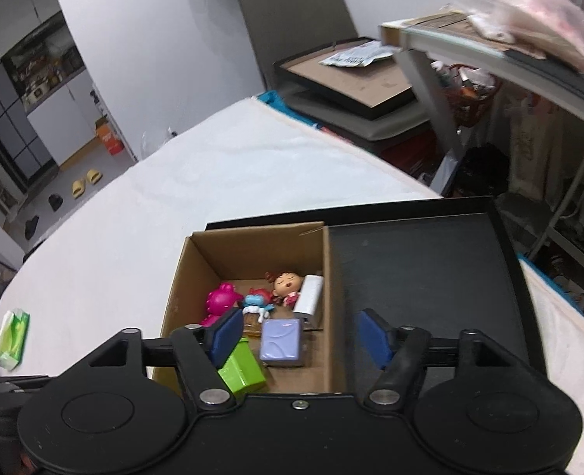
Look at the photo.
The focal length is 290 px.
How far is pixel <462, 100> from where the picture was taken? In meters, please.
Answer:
~0.464 m
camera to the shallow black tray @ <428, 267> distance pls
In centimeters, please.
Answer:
~32.3 cm
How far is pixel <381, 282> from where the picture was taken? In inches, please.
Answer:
~12.9 in
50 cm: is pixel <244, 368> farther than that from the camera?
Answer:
No
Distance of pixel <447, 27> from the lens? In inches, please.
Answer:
~11.0 in
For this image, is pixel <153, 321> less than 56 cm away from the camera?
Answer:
Yes
